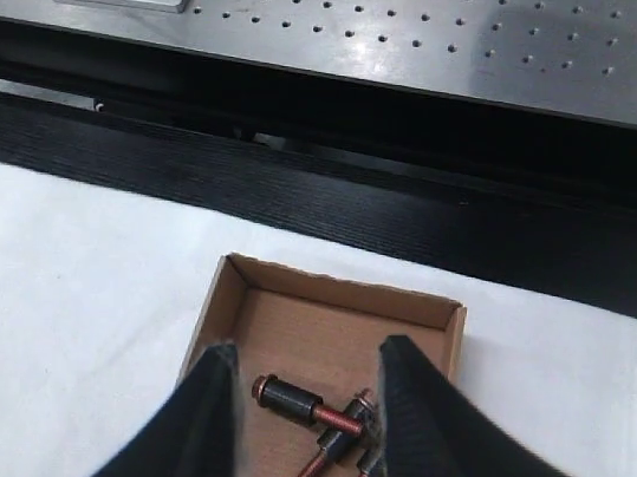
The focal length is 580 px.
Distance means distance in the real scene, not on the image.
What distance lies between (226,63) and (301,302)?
0.185 meters

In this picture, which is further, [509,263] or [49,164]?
[49,164]

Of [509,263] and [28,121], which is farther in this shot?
[28,121]

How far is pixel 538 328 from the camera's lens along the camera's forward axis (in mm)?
369

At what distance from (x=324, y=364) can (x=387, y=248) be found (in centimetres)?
9.1

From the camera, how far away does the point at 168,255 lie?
425mm

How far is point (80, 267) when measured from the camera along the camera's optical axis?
1.407ft

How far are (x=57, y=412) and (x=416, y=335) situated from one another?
243 mm

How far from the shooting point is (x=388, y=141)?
440 millimetres

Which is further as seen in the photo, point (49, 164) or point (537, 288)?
point (49, 164)

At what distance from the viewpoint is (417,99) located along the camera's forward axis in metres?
0.394

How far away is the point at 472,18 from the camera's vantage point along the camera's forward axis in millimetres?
407

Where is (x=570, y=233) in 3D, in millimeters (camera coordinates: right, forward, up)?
(168, 395, 4)

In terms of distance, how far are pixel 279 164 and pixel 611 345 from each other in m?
0.254

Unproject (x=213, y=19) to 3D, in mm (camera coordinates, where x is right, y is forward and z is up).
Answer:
(-80, 427, 166)

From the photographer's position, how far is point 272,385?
36.4cm

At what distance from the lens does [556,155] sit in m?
0.397

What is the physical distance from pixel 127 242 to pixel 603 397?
0.333 m

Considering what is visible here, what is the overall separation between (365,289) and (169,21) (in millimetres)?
254

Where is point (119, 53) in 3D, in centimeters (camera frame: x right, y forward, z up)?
(-15.9, 45.2, 14.8)

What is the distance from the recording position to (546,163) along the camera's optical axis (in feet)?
1.334
